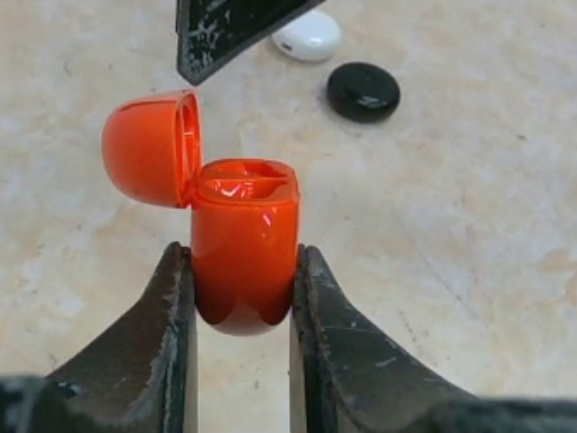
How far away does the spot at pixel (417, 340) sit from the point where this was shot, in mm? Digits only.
338
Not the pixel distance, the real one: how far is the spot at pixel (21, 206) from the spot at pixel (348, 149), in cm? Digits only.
19.7
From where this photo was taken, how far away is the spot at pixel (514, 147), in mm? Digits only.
456
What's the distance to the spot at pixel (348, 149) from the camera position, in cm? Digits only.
42.2
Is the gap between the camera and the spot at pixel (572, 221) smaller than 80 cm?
Yep
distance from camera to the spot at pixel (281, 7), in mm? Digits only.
269
